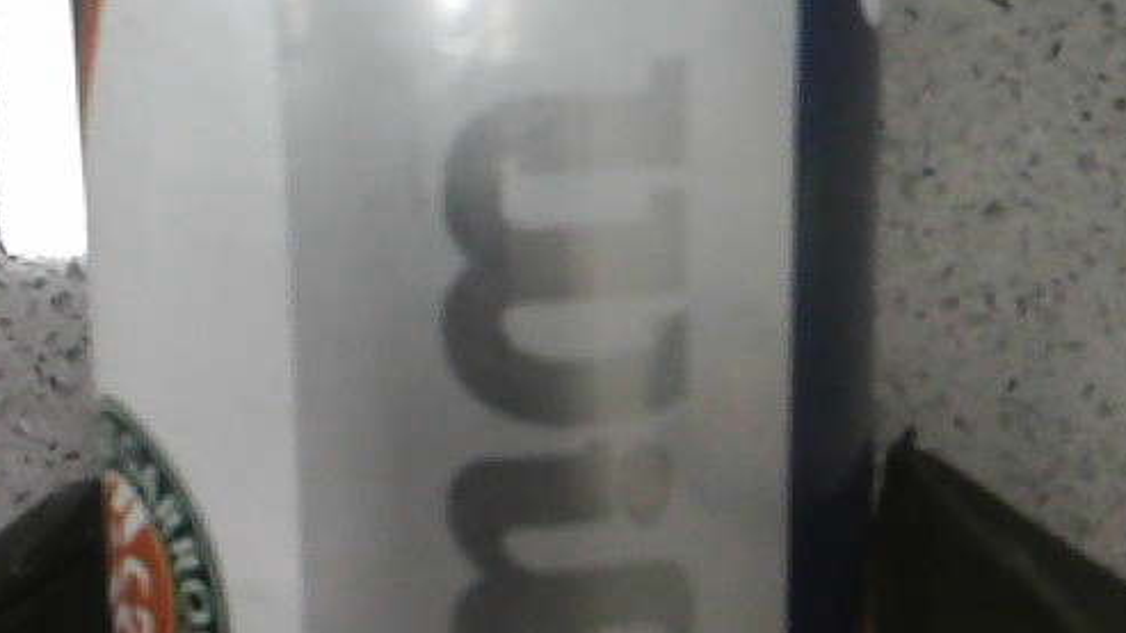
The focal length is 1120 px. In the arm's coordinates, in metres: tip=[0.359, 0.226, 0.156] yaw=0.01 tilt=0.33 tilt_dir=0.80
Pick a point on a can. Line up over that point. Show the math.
Can: at (476, 33)
Going straight down, the gripper lands at: (506, 550)
Offset right in the image ≈ -0.009 m
Offset up in the image ≈ 0.050 m
Image right, in the arm's axes = (cos(yaw), sin(yaw)) = (cos(0.01), sin(0.01)) = (1.000, 0.010)
Image up, in the arm's axes = (-sin(yaw), cos(yaw)) = (-0.010, 1.000)
Move = offset right × image right + offset up × image up = -0.009 × (1.000, 0.010) + 0.050 × (-0.010, 1.000) = (-0.009, 0.050) m
New position = tip + move = (0.359, 0.226) + (-0.009, 0.050) = (0.350, 0.276) m
Length of the move = √((-0.009)² + 0.050²) = 0.051 m
Already lined up (within 0.02 m)? 0.051 ≥ 0.02, so no
